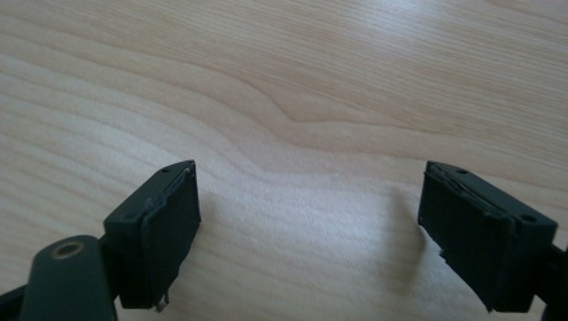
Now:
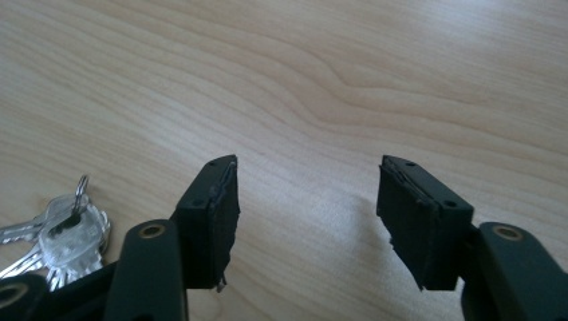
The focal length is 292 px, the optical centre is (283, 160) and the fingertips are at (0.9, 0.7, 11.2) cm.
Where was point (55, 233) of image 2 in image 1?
out of view
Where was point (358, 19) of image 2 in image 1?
[298, 36]
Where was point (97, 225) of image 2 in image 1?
out of view
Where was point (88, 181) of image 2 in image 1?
out of view
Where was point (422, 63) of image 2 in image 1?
[377, 87]
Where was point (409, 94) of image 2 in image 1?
[367, 126]
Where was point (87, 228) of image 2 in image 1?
out of view
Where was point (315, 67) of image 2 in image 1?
[252, 100]
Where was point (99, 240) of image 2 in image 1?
out of view
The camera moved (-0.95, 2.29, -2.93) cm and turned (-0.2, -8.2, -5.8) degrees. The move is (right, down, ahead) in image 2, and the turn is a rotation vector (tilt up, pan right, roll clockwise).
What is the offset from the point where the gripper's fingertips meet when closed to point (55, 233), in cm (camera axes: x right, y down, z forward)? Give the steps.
Match in image 1: out of view, so can't triangulate
Depth by eye ~ 11.8 cm
Right of the camera = (x - centre x) * depth / focal length = (55 - 283) * 11.8 / 292 = -9.2 cm
Down from the camera = (y - centre y) * depth / focal length = (233 - 160) * 11.8 / 292 = 3.0 cm
Offset = (right, down, depth) - fingertips = (-9.2, 3.0, 11.8) - (0.9, 0.7, 11.2) = (-10.1, 2.3, 0.6) cm
Between the fingers? no
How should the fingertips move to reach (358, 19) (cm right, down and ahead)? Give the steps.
Match in image 1: (298, 36)
Lens distortion: small
With the camera's turn undone = (298, 36) rotated by (0.2, 8.2, 5.8) degrees = (353, 37)
Shift in y = 37 - 19 = 18 px
Pixels from centre = 37 - 160 = -123 px
Depth = (focal length * move down - pixels from centre * move ahead) / shift = (292 * 2.29 - (-123) * (-2.93)) / 18 = (668.68 - 360.39) / 18 = 308.29 / 18 = 17.1 cm
Right of the camera = (x - centre x) * depth / focal length = (358 - 283) * 17.1 / 292 = 4.4 cm
Down from the camera = (y - centre y) * depth / focal length = (19 - 160) * 17.1 / 292 = -8.3 cm
Offset = (right, down, depth) - fingertips = (4.4, -8.3, 17.1) - (0.9, 0.7, 11.2) = (3.5, -9.0, 5.9) cm
Between the fingers? no
